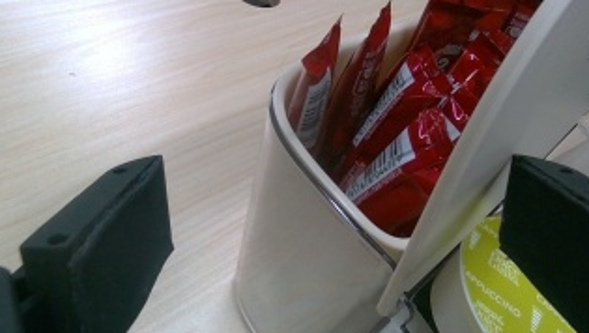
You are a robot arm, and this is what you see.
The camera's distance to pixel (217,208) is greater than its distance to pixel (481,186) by 176 mm.
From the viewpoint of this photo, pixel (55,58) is 311 mm away.
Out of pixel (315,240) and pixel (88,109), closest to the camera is pixel (315,240).
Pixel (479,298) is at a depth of 124 mm.
